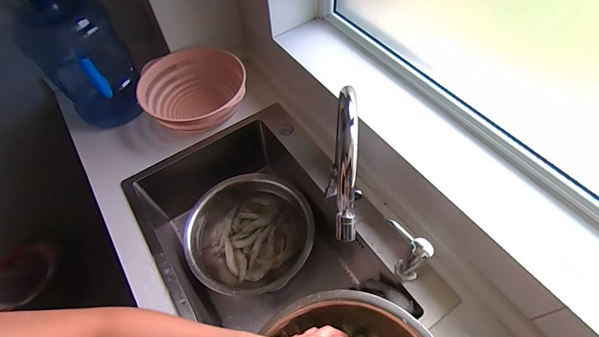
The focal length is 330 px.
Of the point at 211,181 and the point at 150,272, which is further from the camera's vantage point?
the point at 211,181

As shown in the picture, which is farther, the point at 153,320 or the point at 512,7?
the point at 512,7

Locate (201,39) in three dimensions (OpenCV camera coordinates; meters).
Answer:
(-0.390, -0.516, 1.334)

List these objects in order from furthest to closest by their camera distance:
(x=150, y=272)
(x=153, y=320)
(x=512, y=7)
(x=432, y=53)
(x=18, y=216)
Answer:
1. (x=18, y=216)
2. (x=432, y=53)
3. (x=512, y=7)
4. (x=150, y=272)
5. (x=153, y=320)

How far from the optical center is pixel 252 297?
0.824 meters

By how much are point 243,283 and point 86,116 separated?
62.1 centimetres

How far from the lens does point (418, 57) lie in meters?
0.891

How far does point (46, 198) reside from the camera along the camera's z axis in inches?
46.51

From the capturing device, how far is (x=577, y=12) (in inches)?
28.93

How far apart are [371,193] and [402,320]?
11.78 inches

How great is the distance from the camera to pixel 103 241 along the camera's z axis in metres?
1.314

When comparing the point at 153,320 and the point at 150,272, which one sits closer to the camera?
the point at 153,320

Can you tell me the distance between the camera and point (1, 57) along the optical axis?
77.2 cm

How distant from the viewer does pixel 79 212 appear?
126.9 cm

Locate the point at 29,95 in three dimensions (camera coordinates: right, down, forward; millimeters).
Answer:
(-716, -195, 888)

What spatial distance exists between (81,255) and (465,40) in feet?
4.879

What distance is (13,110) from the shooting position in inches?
36.00

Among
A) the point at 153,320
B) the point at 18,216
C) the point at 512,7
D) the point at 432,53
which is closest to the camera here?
the point at 153,320

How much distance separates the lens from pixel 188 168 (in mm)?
877

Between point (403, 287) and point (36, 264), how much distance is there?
1.337m

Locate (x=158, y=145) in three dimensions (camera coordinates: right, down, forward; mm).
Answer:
(-409, -66, 967)

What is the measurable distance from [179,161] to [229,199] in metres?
0.182

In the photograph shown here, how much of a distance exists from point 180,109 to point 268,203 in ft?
1.171
